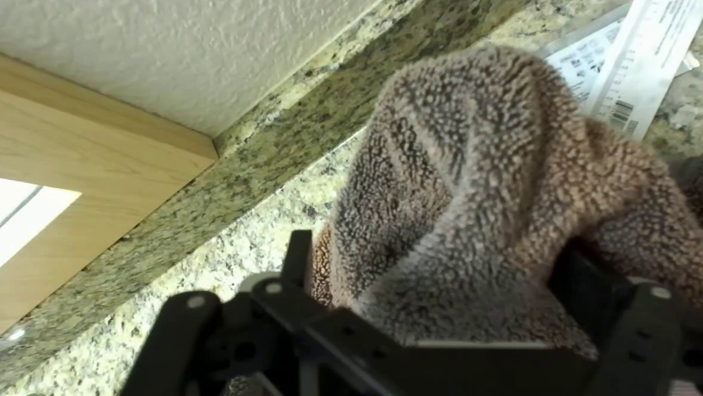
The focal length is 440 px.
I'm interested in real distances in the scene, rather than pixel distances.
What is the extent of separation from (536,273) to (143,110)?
0.700 ft

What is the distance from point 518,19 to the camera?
29.3cm

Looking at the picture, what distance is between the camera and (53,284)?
326 millimetres

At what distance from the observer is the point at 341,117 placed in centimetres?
30.2

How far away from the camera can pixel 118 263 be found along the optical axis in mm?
338

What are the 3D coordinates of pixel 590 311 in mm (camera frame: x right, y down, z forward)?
(72, 34, 132)

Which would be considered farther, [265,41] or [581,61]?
[581,61]

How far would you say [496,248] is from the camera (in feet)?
0.399

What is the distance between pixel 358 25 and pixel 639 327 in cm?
21.6

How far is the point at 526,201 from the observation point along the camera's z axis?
0.122 meters

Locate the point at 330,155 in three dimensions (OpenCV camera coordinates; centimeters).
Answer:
(-1.6, -3.2, 33.0)

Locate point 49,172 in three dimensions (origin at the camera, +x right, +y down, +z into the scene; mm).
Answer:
(-154, -13, 224)

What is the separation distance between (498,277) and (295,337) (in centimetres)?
6.1

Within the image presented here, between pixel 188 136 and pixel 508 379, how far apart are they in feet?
0.764

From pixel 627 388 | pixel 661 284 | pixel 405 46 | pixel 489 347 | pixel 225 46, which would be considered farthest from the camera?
pixel 405 46

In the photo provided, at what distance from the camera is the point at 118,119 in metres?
0.222

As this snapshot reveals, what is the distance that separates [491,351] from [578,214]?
5.3 cm

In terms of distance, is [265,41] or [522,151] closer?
[522,151]

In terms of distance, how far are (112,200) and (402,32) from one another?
20.4cm

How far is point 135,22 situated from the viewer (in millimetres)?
192

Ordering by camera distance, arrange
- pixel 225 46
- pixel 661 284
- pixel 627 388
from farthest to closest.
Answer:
pixel 225 46
pixel 661 284
pixel 627 388

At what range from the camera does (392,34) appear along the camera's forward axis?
0.257 metres

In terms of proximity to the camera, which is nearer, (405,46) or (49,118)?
(49,118)
